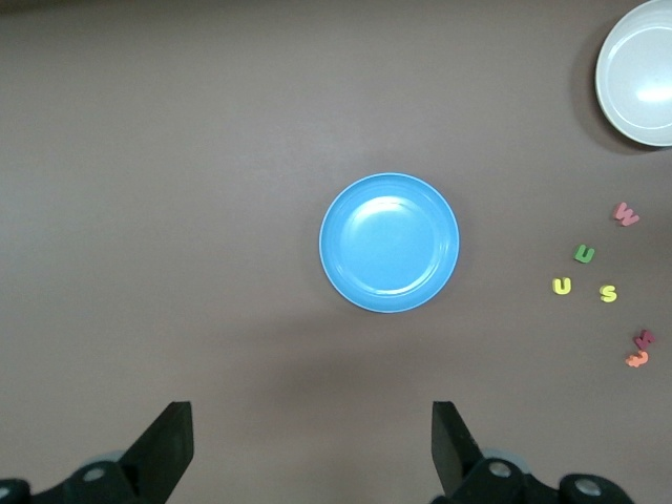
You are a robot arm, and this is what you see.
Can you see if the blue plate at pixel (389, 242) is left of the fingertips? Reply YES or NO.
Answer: NO
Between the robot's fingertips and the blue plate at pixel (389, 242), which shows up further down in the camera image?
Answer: The robot's fingertips.
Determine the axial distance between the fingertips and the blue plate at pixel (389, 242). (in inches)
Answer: 17 inches.
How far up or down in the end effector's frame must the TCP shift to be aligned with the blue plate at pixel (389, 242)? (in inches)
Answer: Up 2 inches.
